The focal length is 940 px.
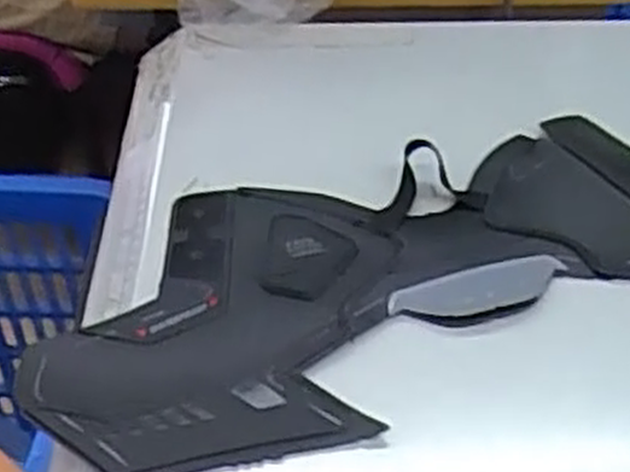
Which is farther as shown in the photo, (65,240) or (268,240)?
(65,240)

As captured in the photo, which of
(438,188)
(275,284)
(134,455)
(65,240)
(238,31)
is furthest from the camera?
(65,240)

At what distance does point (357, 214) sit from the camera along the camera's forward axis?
0.48 meters

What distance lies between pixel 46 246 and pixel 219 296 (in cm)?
37.0

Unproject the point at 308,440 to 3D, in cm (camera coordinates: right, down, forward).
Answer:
(-0.3, 8.1, 37.6)

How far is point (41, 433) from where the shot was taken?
0.38m

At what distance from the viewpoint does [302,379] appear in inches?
15.58

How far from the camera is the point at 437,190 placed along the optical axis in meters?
0.49

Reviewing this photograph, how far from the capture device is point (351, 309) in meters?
0.43

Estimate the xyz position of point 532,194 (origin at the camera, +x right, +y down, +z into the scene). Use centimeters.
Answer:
(11.3, -2.1, 48.3)

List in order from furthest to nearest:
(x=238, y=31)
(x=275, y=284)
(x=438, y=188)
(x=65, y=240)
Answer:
1. (x=65, y=240)
2. (x=238, y=31)
3. (x=438, y=188)
4. (x=275, y=284)

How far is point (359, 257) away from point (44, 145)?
2.798 feet

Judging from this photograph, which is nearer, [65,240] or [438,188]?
[438,188]

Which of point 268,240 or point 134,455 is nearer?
point 134,455

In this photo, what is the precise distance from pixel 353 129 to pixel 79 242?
0.31 metres

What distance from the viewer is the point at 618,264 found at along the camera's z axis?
44.3cm

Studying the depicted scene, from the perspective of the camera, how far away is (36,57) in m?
1.13

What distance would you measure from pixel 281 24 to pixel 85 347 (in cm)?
28.1

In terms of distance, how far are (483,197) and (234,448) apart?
195mm

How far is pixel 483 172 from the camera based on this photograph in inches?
19.83

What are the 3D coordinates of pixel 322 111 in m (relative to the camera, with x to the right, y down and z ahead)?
(0.005, -0.073, 0.553)

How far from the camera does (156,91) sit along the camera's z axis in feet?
1.92

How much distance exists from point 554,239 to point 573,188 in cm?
4.2
